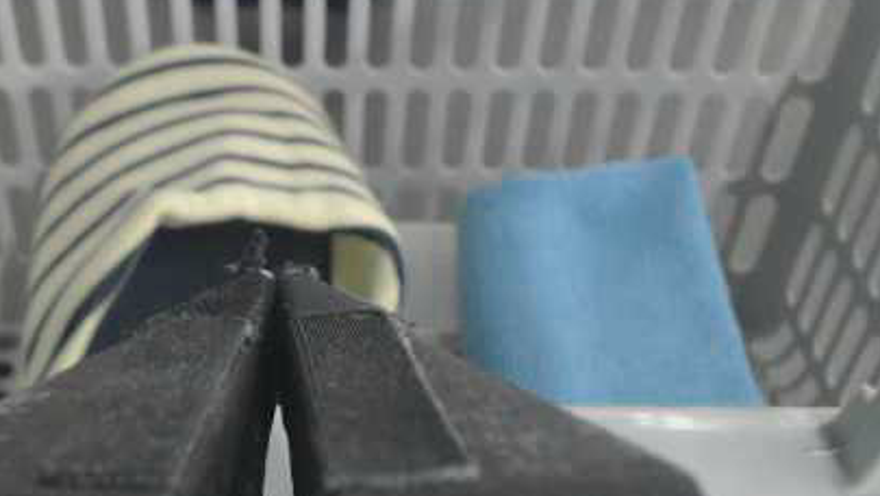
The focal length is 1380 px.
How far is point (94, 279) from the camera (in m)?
0.40
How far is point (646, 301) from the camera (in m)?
0.41
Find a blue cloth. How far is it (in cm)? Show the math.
Position in the image: (592, 277)
Opposite edges: (462, 307), (724, 280)
Size in pixels = sqrt((724 - 462)^2 + (307 - 280)^2) = 263 px
Actual size: about 7.9 cm
Distance = focal length * actual size / size in pixels = 1380 * 7.9 / 263 = 41.5 cm
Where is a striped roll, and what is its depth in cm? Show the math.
Position in the image: (200, 135)
Opposite edges: (35, 229), (352, 163)
Size in pixels = sqrt((352 - 35)^2 + (229 - 163)^2) = 324 px
Actual size: about 10.6 cm
Distance = focal length * actual size / size in pixels = 1380 * 10.6 / 324 = 45.1 cm
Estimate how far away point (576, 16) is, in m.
0.50
